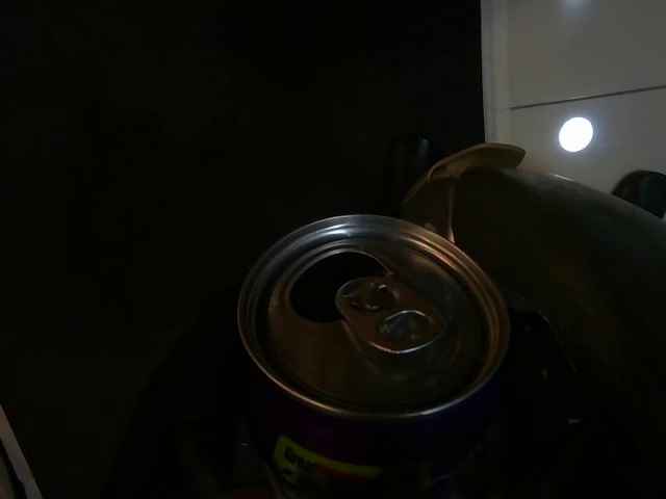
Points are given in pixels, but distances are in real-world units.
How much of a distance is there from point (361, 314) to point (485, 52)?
535 mm

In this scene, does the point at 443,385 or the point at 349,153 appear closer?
the point at 443,385

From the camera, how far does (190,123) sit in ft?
1.715

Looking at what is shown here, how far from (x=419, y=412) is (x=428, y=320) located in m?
0.018

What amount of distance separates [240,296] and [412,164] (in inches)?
18.67

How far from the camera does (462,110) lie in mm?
510

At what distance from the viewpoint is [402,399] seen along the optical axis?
0.212 ft

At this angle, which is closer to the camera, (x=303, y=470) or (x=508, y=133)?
(x=303, y=470)

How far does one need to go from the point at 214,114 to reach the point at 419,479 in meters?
0.527

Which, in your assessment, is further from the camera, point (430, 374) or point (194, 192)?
point (194, 192)

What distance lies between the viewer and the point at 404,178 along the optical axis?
1.733ft

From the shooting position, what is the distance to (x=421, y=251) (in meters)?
0.087

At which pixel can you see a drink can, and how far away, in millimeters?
(373, 343), 72 millimeters

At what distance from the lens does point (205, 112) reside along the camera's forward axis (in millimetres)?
521

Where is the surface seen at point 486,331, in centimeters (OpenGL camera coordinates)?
(2.6, -1.5, -7.4)

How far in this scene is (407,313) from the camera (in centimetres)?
7.7

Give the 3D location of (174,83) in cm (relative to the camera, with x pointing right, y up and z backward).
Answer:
(-20.1, 20.3, -51.3)

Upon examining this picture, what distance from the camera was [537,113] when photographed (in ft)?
1.737
